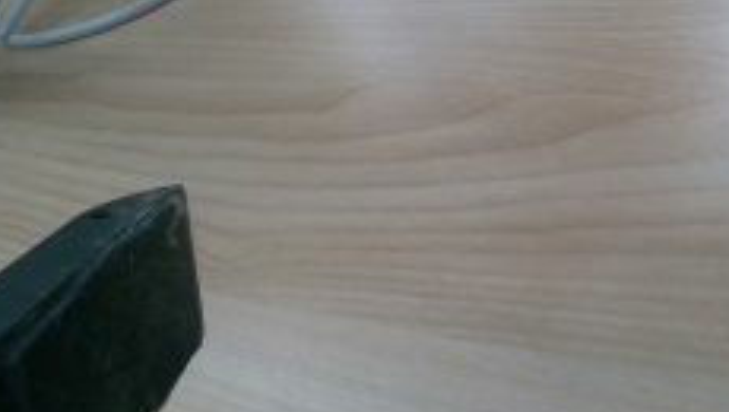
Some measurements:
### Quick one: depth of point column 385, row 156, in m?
Somewhere near 0.21m.

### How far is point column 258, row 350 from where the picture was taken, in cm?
I'd say 17cm.

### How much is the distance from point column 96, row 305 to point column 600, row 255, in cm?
Close to 12cm.

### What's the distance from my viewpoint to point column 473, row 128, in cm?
Approximately 20cm.

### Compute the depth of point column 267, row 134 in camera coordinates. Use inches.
Somewhere near 9in.

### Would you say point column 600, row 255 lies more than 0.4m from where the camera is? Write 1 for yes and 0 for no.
0

